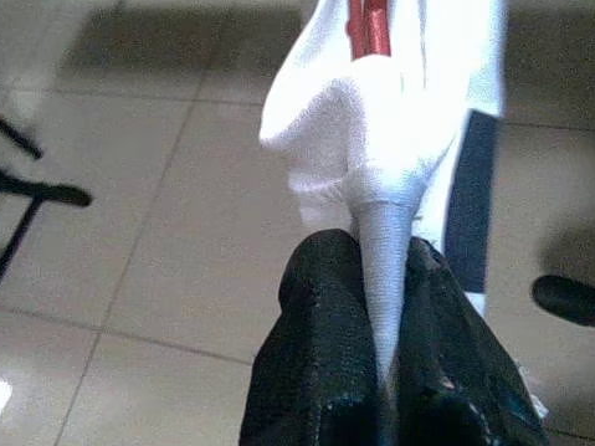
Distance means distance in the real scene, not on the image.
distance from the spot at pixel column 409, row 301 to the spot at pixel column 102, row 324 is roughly 101cm
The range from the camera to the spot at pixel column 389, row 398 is 7cm.
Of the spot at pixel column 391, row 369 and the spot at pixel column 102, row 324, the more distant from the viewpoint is the spot at pixel column 102, row 324.
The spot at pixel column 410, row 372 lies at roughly 6cm from the camera.
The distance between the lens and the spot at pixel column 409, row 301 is 7cm.
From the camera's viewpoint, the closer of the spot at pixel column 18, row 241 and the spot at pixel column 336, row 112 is the spot at pixel column 336, row 112.
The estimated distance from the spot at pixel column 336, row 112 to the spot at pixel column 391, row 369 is 6cm.
